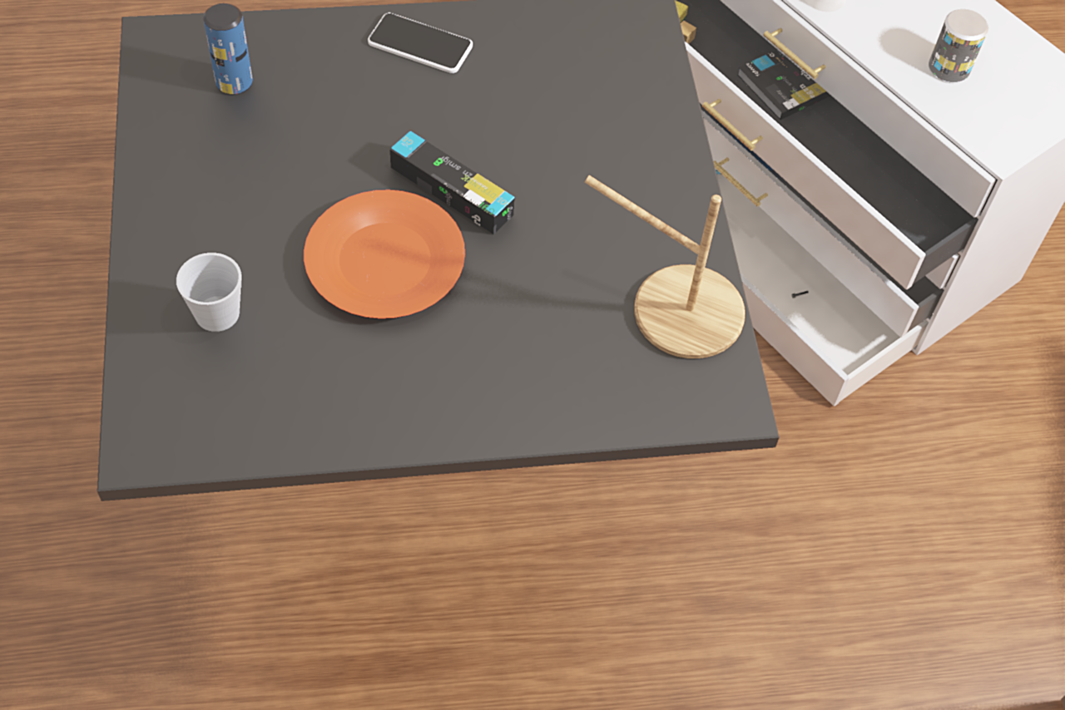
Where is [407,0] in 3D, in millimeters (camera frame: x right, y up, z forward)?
(-287, 813, 3333)

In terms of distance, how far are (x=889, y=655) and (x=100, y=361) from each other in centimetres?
154.6

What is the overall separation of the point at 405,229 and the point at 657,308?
360mm

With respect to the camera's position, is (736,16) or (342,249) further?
(736,16)

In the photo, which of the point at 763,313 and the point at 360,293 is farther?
the point at 763,313

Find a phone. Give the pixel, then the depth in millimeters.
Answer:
(420,42), 2169 millimeters

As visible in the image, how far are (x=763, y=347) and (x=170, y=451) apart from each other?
140.3cm

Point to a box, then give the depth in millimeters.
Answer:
[452,182], 1983 millimeters

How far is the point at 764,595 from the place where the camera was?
2564mm

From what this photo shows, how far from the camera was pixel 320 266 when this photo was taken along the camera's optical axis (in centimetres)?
192.9

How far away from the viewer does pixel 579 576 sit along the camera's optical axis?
256.7 cm

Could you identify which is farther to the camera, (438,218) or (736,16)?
(736,16)

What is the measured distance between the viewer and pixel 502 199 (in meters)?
1.97

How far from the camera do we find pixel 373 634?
249.0 cm

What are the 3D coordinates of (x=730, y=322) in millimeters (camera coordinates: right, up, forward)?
(260, 43, 1910)

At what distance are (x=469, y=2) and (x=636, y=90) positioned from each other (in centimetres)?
30.3

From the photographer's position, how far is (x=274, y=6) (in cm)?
330.3

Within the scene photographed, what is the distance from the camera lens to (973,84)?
2531 mm

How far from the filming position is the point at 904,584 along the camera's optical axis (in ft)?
8.49
